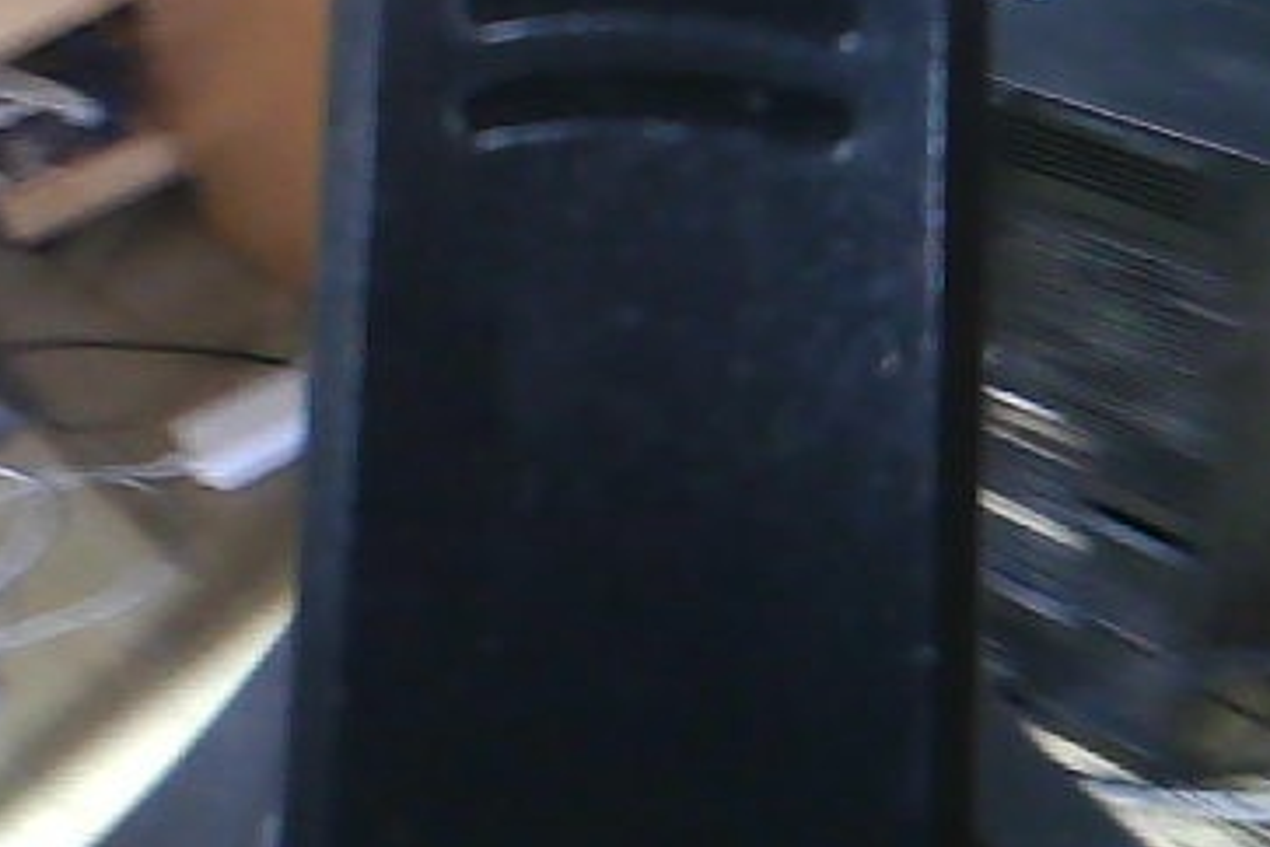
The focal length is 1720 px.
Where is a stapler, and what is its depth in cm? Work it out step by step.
Position in the image: (645, 495)
Endpoints: (311, 435), (969, 442)
Apparent span = √((969 - 311)² + (442 - 435)²) = 658 px
True span ≈ 3.3 cm
Distance = focal length × true span / apparent span = 1720 × 3.3 / 658 = 8.6 cm
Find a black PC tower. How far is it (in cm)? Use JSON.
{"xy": [1240, 211], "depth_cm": 92.7}
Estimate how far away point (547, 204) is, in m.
0.083
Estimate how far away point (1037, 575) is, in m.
1.226
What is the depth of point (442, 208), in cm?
8.3
